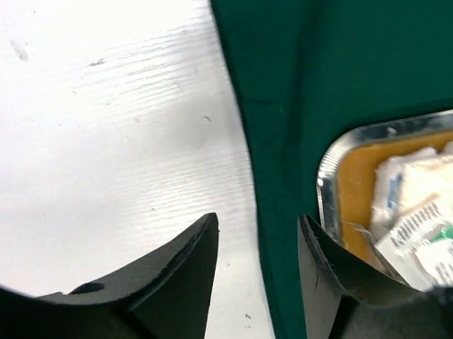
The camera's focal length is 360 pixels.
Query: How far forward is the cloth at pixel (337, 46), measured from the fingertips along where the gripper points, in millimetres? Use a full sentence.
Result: Looking down the gripper's axis, the fingertips are behind the cloth at pixel (337, 46) by 130 millimetres.
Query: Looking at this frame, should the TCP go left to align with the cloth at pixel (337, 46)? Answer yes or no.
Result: No.
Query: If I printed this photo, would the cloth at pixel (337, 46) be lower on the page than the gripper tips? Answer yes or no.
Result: No.
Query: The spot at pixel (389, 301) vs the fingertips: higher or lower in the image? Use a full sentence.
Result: In the image, the spot at pixel (389, 301) appears lower than the fingertips.
